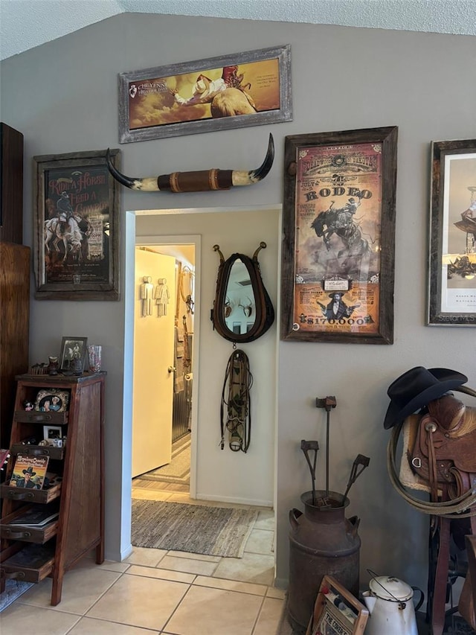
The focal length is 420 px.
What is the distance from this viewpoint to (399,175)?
2109mm

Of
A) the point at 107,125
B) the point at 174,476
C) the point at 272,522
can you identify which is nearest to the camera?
the point at 107,125

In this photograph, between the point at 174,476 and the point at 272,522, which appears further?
the point at 174,476

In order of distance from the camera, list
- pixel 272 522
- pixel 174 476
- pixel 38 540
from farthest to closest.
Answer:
1. pixel 174 476
2. pixel 272 522
3. pixel 38 540

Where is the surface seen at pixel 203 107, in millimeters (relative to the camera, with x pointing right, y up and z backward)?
(-192, 1162, -2352)

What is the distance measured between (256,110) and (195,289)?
151 centimetres

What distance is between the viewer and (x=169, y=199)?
7.97 feet

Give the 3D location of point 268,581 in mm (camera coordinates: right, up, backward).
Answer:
(170, -1450, -2332)

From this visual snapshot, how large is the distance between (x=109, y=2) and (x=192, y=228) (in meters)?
1.51

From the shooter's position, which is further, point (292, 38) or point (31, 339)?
point (31, 339)

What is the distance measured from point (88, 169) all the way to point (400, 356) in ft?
6.78

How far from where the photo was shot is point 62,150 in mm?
2607

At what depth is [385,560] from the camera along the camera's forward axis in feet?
6.98

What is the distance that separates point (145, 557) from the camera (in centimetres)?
256

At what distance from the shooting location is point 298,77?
222cm

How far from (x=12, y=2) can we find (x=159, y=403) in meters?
3.05

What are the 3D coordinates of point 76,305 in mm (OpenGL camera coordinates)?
(-990, 73, -2598)

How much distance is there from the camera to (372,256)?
213cm

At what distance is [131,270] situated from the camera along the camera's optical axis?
257 centimetres

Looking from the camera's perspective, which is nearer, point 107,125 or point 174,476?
point 107,125

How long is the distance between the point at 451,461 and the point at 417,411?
0.28 meters

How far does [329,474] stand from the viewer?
2215 mm

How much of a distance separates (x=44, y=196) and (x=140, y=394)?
5.96 feet
